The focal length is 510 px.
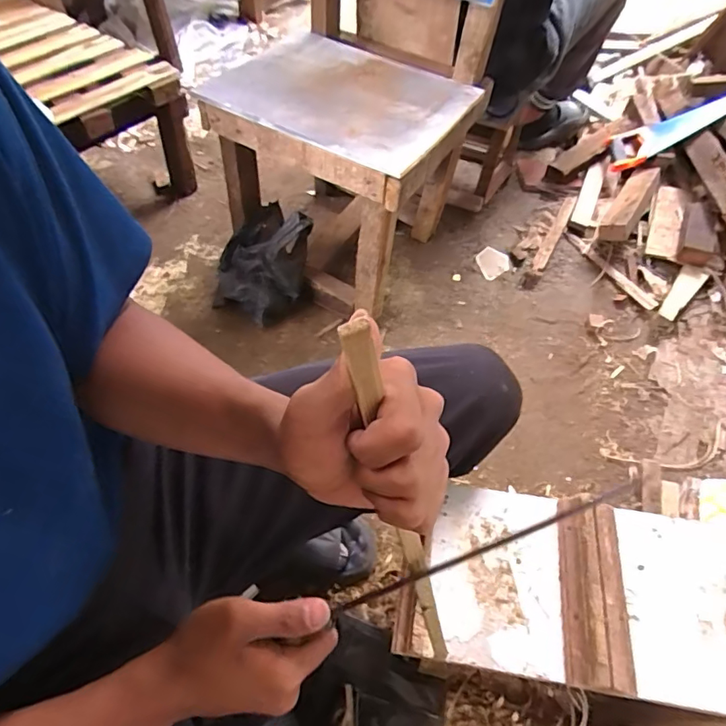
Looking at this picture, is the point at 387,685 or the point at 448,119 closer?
the point at 387,685

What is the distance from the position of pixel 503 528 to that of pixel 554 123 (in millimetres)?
1345

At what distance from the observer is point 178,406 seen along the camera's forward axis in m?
0.34

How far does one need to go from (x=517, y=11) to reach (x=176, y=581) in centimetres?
119.7

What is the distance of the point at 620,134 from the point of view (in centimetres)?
139.1

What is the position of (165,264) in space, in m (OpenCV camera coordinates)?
(-0.462, -0.231, 1.189)

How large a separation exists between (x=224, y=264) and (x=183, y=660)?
3.011 feet

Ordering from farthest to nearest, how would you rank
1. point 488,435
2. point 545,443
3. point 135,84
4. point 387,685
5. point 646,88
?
1. point 646,88
2. point 135,84
3. point 545,443
4. point 387,685
5. point 488,435

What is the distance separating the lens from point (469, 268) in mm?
1217

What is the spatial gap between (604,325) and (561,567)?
730 millimetres

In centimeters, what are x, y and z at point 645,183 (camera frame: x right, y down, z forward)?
(72.3, -45.8, 129.6)

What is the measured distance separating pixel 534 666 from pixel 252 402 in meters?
0.38

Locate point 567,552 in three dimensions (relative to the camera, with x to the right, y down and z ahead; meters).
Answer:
(0.211, 0.194, 0.521)

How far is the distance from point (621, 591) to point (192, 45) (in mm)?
1933

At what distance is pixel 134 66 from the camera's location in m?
1.10

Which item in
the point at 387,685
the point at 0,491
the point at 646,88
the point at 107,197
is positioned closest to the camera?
the point at 0,491

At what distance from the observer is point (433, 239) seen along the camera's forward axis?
4.134 ft

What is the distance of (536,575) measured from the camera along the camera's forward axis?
1.701 ft

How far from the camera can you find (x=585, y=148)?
1.39 metres

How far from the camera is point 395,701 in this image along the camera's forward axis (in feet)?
2.06

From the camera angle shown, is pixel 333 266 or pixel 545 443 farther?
pixel 333 266

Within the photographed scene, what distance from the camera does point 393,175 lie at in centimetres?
77.9

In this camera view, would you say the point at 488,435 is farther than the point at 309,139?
No
